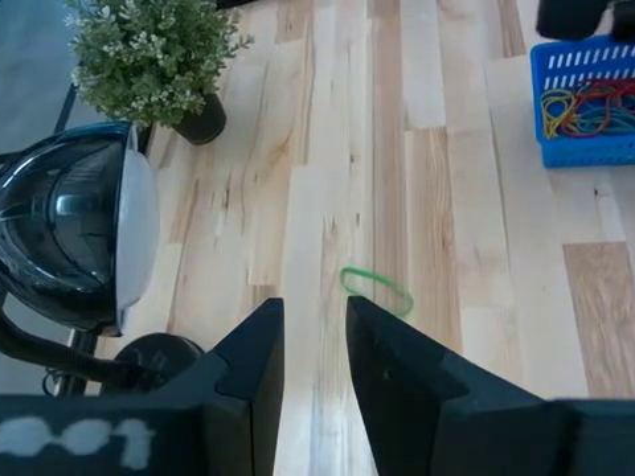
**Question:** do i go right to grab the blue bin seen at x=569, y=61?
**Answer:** Yes

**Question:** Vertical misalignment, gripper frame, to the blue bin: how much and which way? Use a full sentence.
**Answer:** In the eye-in-hand camera, the up/down gap between the gripper's aim and the blue bin is 8.0 cm up.

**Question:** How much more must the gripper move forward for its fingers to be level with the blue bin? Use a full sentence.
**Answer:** The remaining forward travel before the fingers are even with the blue bin is 34.1 cm.

